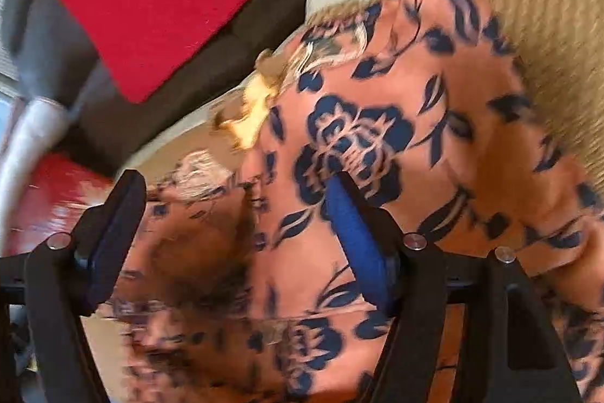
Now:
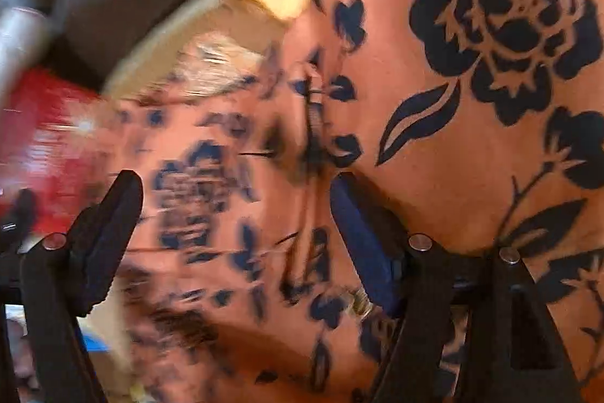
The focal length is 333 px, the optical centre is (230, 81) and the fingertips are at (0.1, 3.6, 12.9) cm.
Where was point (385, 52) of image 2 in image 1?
[282, 186]
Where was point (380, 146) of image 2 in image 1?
[274, 240]
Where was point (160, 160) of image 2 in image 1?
[160, 238]
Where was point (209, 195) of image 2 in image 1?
[190, 265]
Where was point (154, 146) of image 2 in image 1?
[155, 229]
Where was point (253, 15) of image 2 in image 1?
[226, 143]
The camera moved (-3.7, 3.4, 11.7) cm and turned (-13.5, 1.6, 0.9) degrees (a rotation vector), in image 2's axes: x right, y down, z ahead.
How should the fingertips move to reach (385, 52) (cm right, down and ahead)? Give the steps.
Match in image 1: (282, 186)
Lens distortion: too large to triangulate
Depth by eye ≈ 13.9 cm
Right of the camera ≈ 7.0 cm
Down from the camera ≈ -1.3 cm
From the fingertips = (right, down, depth) - fingertips = (7.0, -1.3, 13.9) - (0.1, 3.6, 12.9) = (6.9, -4.9, 1.0) cm
Between the fingers? no
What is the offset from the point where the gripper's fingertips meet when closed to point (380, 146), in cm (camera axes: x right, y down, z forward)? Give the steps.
Match in image 1: (274, 240)
Lens distortion: significant, but it mostly cancels in the depth
Corrected for the turn = (274, 240) rotated by (13.5, -1.6, -0.9) degrees = (263, 151)
Disparity in x = 263 - 380 = -117 px
Pixels from centre = 263 - 230 = 33 px
Depth = (focal length × move right - pixels from centre × move ahead) / disparity = (333 × (-3.7) - 33 × 11.7) / (-117) = (-1232.1 - 386.1) / (-117) = -1618.2 / (-117) = 13.8 cm
Right of the camera ≈ 6.8 cm
Down from the camera ≈ 2.9 cm
From the fingertips = (right, down, depth) - fingertips = (6.8, 2.9, 13.8) - (0.1, 3.6, 12.9) = (6.7, -0.7, 0.9) cm
Between the fingers? no
